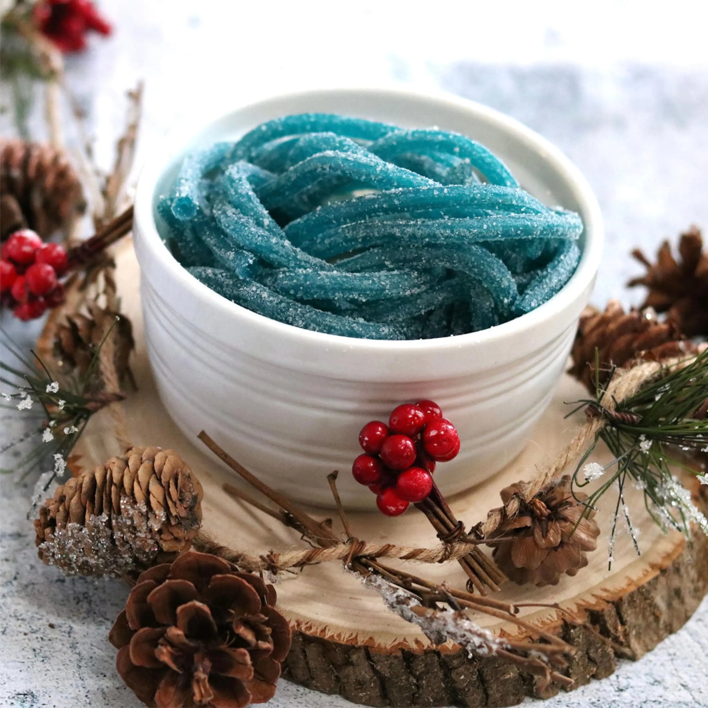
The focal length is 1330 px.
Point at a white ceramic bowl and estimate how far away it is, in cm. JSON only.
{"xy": [350, 377], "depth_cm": 32.2}
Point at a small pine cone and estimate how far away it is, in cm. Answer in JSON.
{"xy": [121, 515], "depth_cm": 32.6}
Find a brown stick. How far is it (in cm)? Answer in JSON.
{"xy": [272, 494], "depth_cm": 34.5}
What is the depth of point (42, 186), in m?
0.460
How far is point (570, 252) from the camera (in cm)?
35.7
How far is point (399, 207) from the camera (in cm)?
34.5
